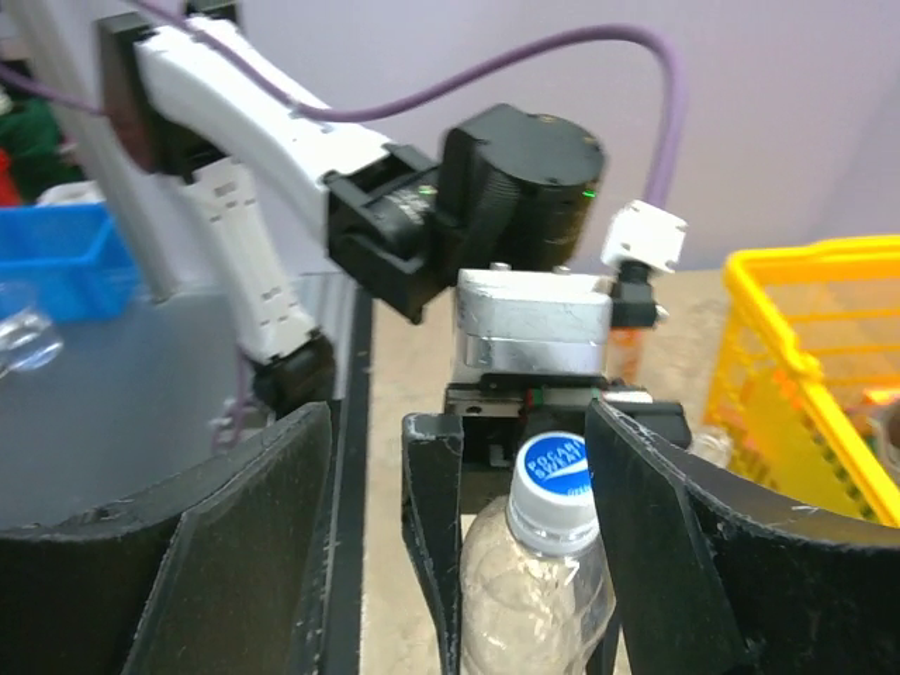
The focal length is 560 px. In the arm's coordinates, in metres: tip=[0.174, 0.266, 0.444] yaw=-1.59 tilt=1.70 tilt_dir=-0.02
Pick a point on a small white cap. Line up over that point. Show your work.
Small white cap: pixel (551, 512)
Spot straight below the gripper: (461, 560)
Offset right in the picture: about 0.028 m
Offset up in the picture: about -0.008 m, ignoring height (the point only appears above the landing spot because of the viewpoint)
Picture right, in the arm's axes = (cos(yaw), sin(yaw)) = (cos(-1.59), sin(-1.59)) = (-0.019, -1.000)
Picture up, in the arm's axes = (-sin(yaw), cos(yaw)) = (1.000, -0.019)
Move = offset right * picture right + offset up * picture up = 0.028 * (-0.019, -1.000) + (-0.008) * (1.000, -0.019) = (-0.009, -0.028) m
New position = tip + move = (0.174, 0.266) + (-0.009, -0.028) = (0.165, 0.238) m
Length of the move = sqrt((-0.009)^2 + (-0.028)^2) = 0.029 m
Lined up before the move (within 0.02 m)? 0.029 >= 0.02, so no
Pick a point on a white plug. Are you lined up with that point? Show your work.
White plug: pixel (644, 232)
Spot straight below the gripper: (461, 560)
Offset right in the picture: about 0.058 m
Offset up in the picture: about 0.051 m
Picture right, in the arm's axes = (cos(yaw), sin(yaw)) = (cos(-1.59), sin(-1.59)) = (-0.019, -1.000)
Picture up, in the arm's axes = (-sin(yaw), cos(yaw)) = (1.000, -0.019)
Move = offset right * picture right + offset up * picture up = 0.058 * (-0.019, -1.000) + 0.051 * (1.000, -0.019) = (0.050, -0.059) m
New position = tip + move = (0.174, 0.266) + (0.050, -0.059) = (0.224, 0.207) m
Length of the move = sqrt(0.050^2 + (-0.059)^2) = 0.077 m
Lined up (within 0.02 m)? 0.077 >= 0.02, so no
